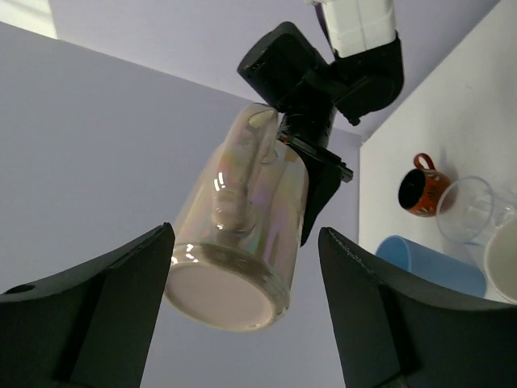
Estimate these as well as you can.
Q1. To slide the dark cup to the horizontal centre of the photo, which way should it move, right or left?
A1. Left.

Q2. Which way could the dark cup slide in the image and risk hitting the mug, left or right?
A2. Left.

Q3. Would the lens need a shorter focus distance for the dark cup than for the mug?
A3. No.

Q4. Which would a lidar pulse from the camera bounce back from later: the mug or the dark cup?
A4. The dark cup.

